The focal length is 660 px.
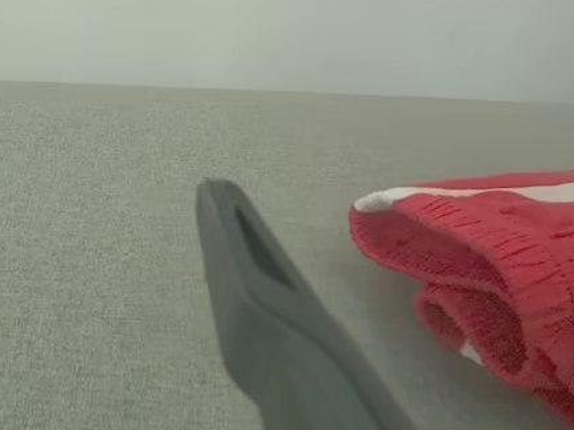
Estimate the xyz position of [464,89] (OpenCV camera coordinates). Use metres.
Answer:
(0.167, -0.125, 0.730)

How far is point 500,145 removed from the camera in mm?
454

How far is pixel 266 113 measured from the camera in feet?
1.479

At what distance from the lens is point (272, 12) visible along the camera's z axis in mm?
648

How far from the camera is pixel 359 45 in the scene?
0.682m

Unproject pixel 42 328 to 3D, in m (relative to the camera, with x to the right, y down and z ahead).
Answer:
(-0.098, 0.048, 0.259)

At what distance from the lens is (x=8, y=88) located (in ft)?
1.458

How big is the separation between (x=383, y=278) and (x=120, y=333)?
0.402 ft

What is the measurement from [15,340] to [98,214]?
0.301 feet

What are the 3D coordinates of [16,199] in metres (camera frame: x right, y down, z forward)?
(-0.137, -0.007, 0.323)

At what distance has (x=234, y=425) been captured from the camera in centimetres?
24.6

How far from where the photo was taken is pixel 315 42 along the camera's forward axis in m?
0.672

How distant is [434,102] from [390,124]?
2.45 inches

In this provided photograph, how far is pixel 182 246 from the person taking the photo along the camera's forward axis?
0.316m

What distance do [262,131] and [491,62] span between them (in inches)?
14.49

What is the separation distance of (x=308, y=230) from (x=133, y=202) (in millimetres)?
87

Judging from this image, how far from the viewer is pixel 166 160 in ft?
1.235

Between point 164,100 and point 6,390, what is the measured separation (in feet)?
0.875
